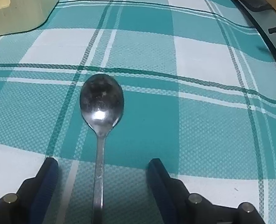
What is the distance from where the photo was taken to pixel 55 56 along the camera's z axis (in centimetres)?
18.9

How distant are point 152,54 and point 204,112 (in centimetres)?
8.5

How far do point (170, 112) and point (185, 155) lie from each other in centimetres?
3.9

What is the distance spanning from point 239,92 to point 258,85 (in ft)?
0.13

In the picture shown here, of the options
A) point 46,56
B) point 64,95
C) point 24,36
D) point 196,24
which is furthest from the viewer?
point 196,24

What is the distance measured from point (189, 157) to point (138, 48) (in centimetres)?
13.0

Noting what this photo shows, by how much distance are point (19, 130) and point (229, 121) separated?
186 mm

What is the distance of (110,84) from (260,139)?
149 millimetres

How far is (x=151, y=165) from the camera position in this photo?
119 millimetres

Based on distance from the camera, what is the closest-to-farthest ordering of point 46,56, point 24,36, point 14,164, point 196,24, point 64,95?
point 14,164 < point 64,95 < point 46,56 < point 24,36 < point 196,24

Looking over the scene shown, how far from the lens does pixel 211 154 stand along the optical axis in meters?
0.14

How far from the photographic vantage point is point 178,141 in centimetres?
14.6

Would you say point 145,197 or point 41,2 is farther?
point 41,2

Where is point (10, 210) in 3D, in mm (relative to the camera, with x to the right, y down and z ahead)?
(-52, 43, 59)

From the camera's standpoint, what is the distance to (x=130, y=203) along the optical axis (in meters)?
0.12

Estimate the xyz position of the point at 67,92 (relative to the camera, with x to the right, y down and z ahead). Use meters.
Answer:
(-0.064, -0.018, 0.163)

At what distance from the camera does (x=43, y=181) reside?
86 millimetres

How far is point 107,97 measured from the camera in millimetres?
144

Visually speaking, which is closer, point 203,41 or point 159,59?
point 159,59

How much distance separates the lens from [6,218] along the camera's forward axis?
54 mm

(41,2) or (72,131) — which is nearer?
(72,131)

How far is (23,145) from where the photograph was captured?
0.13 meters

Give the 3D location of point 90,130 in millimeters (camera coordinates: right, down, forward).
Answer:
(-37, 14, 145)
